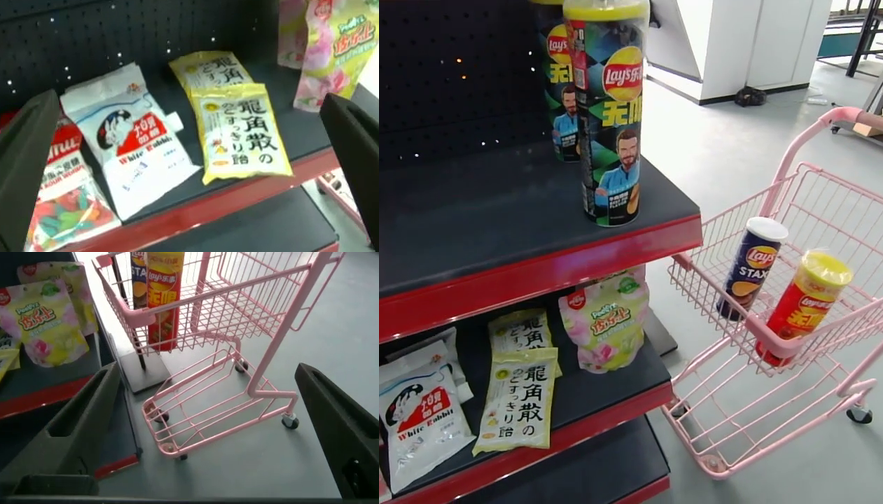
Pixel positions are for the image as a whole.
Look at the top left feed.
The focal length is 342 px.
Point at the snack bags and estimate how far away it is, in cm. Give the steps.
Pixel: (235, 128)
Edge pixels: (199, 138), (276, 128)
Size in the image = sqrt((276 - 199)**2 + (138 - 128)**2) = 78 px
Physical size ~ 12.5 cm
Distance from the camera = focal length * physical size / size in the image = 342 * 12.5 / 78 = 54.8 cm
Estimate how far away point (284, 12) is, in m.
0.62
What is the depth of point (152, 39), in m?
0.63
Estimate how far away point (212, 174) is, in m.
0.49
